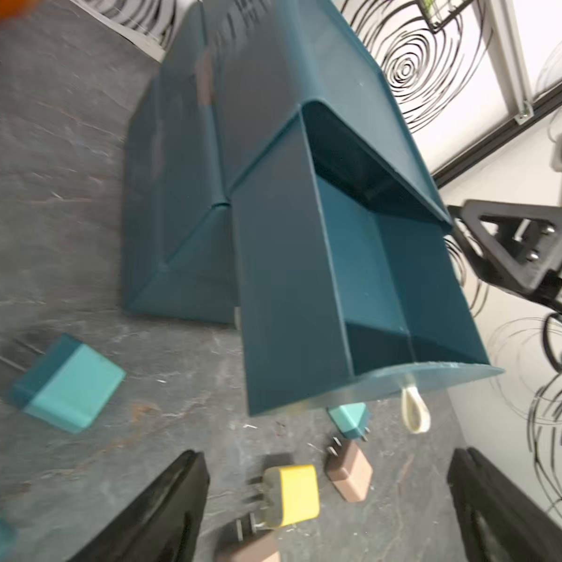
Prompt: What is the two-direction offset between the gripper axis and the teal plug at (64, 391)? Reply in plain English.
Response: In the gripper frame, pointing the fingers straight at the teal plug at (64, 391) calls for a shift of 0.158 meters left and 0.050 meters down.

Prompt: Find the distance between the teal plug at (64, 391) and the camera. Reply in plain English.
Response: Approximately 0.188 meters.

